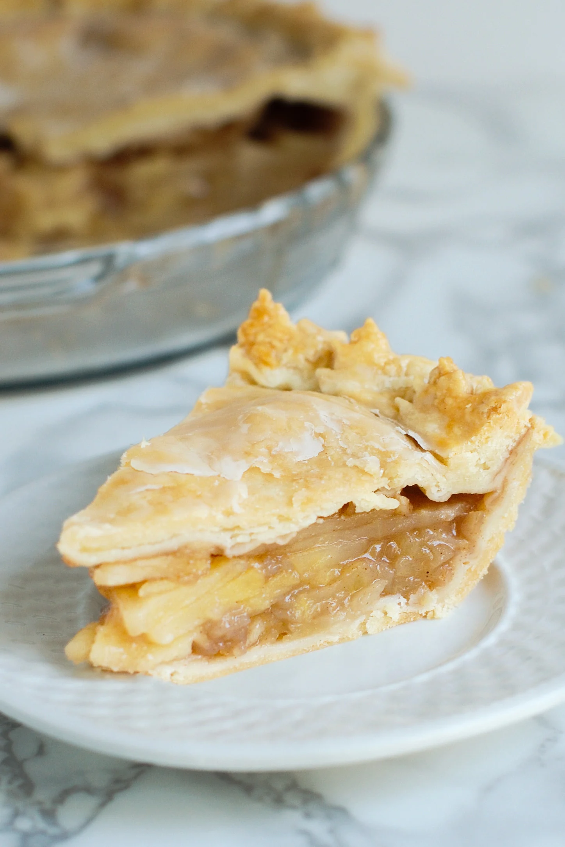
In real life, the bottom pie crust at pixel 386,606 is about 107 millimeters long.
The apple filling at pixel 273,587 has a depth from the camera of 359 millimeters.
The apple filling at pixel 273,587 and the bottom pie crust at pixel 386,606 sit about 26 millimeters from each other.
